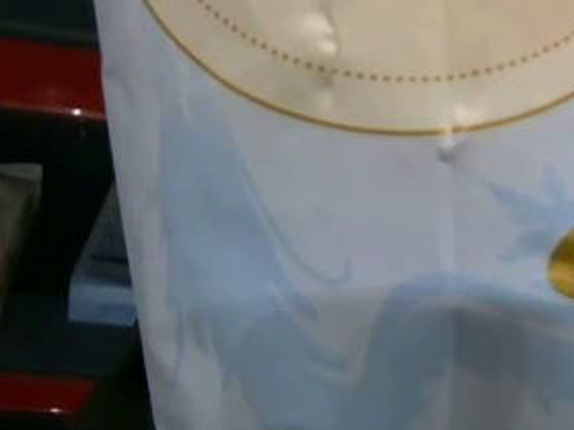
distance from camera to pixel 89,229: 0.837 metres.
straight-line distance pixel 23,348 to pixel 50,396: 0.057 metres.
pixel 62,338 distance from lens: 0.743 metres.
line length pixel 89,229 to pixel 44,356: 0.170 metres.
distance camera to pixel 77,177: 0.859 metres.
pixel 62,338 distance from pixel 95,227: 0.125 metres.
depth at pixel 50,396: 0.725 metres.
